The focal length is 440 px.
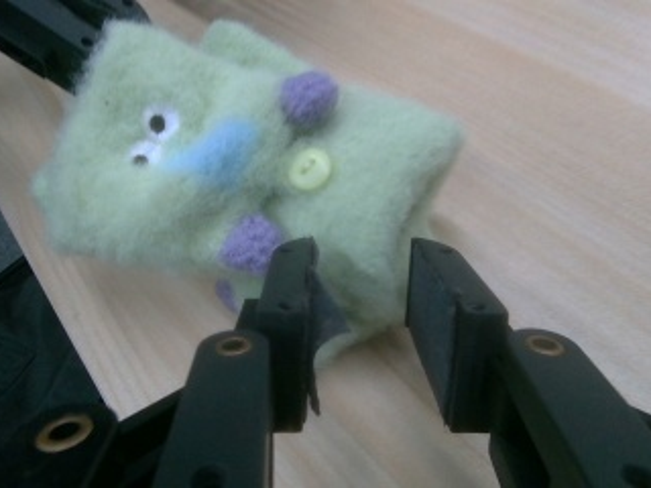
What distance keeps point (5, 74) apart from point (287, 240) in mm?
244

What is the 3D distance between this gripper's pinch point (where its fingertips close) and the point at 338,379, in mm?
36

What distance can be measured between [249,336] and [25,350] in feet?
0.91

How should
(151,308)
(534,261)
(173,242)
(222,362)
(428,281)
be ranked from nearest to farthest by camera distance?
1. (222,362)
2. (428,281)
3. (173,242)
4. (534,261)
5. (151,308)

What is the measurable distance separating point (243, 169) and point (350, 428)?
0.07m

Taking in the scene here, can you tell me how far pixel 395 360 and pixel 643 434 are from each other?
77mm

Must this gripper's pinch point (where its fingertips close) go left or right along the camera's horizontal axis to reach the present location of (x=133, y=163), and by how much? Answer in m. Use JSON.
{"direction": "left", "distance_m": 0.057}

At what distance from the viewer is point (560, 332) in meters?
0.12

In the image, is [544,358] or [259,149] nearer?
[544,358]

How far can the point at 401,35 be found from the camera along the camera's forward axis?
0.18 m

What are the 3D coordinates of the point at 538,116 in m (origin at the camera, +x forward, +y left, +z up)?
(0.151, -0.072, 0.043)

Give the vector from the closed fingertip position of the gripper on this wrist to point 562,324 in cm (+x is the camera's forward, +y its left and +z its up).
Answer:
(0.7, -5.6, -1.5)

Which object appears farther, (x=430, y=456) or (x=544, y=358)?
(x=430, y=456)

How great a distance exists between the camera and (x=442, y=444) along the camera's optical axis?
0.372 ft

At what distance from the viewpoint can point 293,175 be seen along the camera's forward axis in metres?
0.10

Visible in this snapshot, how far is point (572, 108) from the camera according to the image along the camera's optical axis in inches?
5.86

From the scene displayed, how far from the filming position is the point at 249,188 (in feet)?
0.31

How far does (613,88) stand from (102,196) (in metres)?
0.16

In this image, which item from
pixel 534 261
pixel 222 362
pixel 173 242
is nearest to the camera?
pixel 222 362

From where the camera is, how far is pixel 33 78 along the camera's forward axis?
23.3 cm

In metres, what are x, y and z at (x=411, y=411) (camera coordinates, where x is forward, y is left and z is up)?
(0.119, -0.023, -0.045)

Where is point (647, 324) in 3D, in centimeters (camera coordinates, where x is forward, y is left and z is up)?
(11.5, -8.4, -2.1)

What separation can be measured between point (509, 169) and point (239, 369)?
117mm

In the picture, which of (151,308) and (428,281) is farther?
(151,308)

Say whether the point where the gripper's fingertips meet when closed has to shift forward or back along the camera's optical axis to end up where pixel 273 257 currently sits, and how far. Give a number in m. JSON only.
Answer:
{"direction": "back", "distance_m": 0.027}

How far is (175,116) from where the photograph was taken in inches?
4.39

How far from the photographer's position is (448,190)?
5.75 inches
